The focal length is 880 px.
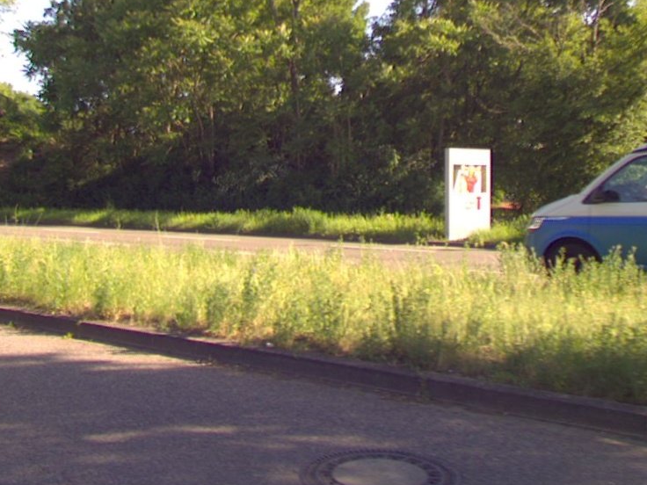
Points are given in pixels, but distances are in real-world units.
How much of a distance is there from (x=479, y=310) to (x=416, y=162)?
2715cm

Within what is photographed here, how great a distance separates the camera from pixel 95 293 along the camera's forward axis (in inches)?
357

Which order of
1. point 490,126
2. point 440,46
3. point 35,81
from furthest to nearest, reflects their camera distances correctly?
point 35,81
point 490,126
point 440,46

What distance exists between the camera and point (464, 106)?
3374 cm

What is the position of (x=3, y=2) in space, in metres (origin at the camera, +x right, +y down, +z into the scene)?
(-7.40, -5.39, 19.45)

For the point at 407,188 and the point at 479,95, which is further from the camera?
the point at 479,95

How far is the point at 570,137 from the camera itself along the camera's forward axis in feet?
89.1

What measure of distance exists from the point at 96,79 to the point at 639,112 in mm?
22249

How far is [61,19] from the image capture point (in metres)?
41.6

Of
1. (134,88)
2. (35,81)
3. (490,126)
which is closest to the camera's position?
(490,126)

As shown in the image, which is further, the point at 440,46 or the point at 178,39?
the point at 178,39

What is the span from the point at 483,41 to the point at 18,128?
33237 millimetres

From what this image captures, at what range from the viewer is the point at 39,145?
5133 cm

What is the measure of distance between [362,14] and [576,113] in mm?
31873

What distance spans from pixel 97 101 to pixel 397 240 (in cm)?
1979

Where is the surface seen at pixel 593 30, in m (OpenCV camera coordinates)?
(8.99, -6.90, 29.39)

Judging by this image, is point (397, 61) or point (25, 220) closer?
point (397, 61)

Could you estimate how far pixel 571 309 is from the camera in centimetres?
885

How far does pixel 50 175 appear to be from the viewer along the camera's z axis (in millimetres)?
43101

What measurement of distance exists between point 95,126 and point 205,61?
271 inches

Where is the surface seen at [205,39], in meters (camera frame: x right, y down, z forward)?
(-4.87, -8.08, 35.21)

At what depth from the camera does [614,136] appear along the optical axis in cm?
2803

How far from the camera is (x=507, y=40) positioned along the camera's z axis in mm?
31596
